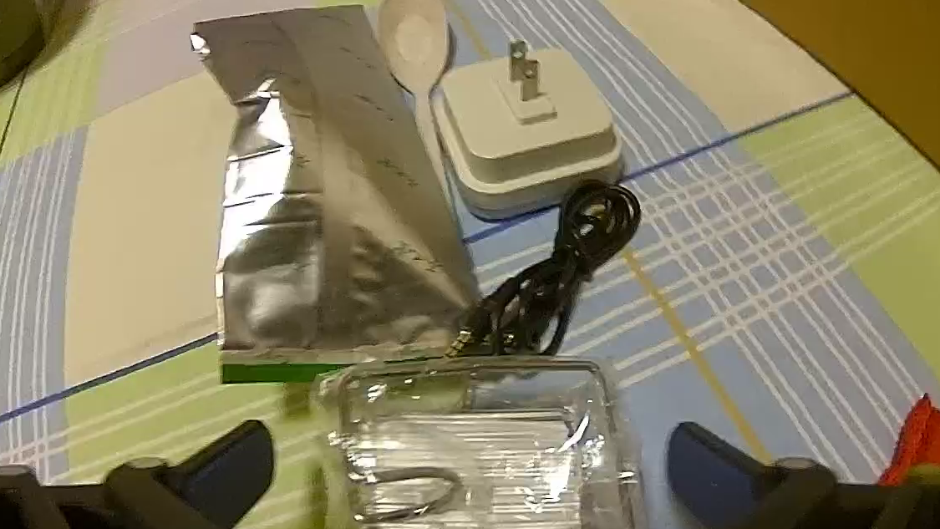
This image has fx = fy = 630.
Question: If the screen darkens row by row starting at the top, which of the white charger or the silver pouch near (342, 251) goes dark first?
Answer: the white charger

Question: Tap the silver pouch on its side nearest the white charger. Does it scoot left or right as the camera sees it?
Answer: left

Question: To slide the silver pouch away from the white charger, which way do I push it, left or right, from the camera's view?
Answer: left

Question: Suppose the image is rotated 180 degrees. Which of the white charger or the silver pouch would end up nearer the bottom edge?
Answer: the white charger

